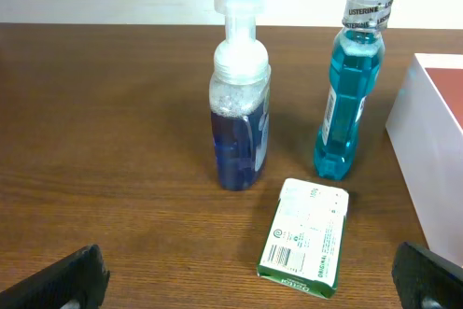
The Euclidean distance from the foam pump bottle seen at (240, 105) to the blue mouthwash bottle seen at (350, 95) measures 87 millimeters.
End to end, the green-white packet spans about 88 millimeters.
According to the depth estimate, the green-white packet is 235 millimeters from the camera.
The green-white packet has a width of 53 millimeters.
